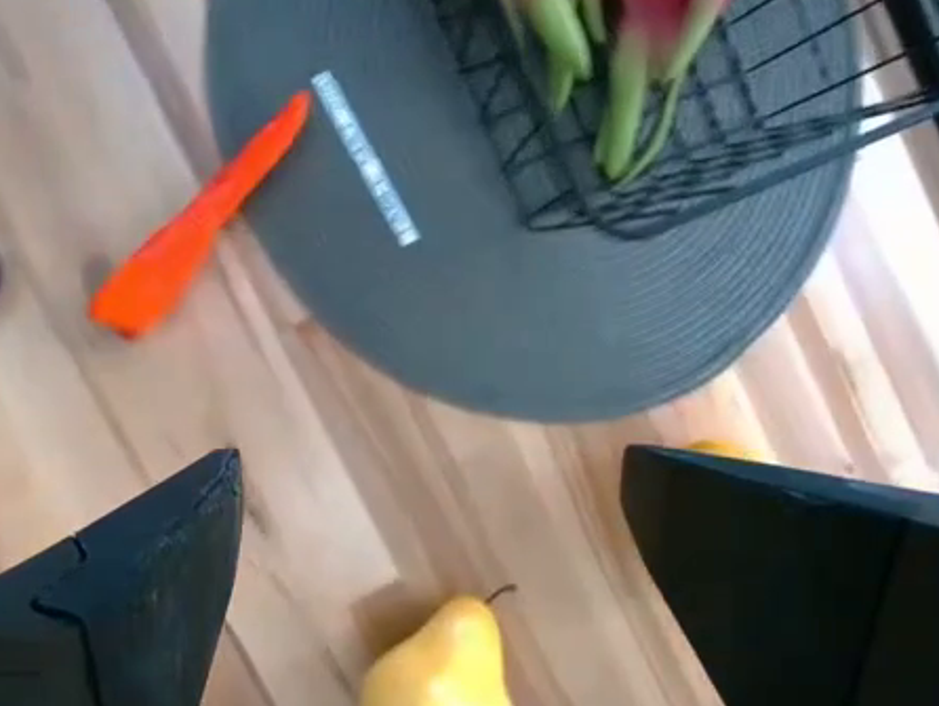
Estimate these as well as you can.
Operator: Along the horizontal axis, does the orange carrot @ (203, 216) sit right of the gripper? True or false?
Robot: False.
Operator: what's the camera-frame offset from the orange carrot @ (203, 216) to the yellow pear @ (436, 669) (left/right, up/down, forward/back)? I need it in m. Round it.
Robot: right 0.11; down 0.21; back 0.01
